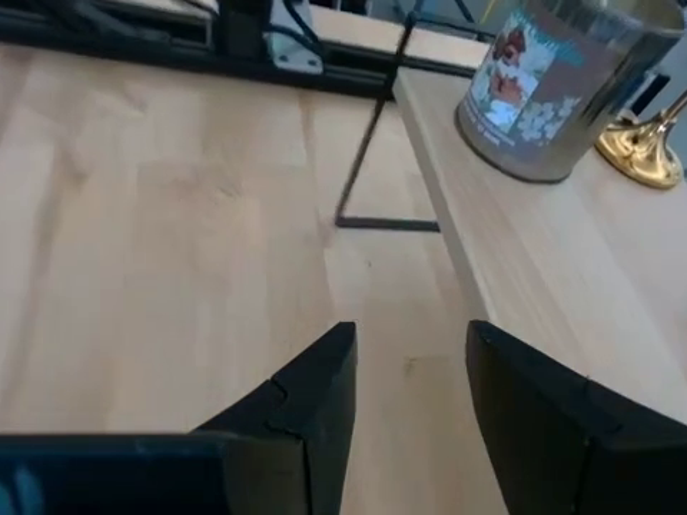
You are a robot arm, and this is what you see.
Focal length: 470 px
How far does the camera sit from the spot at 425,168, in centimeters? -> About 24.2cm.
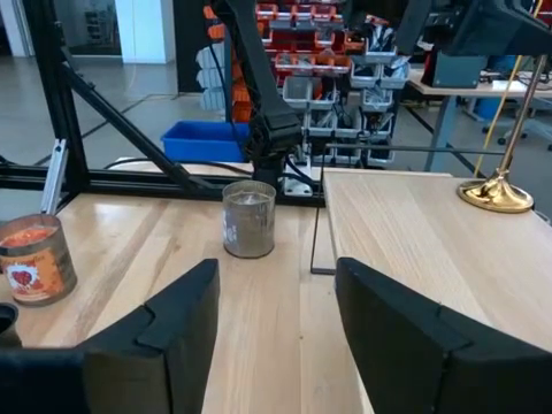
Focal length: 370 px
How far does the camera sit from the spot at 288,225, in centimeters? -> About 61.6cm.
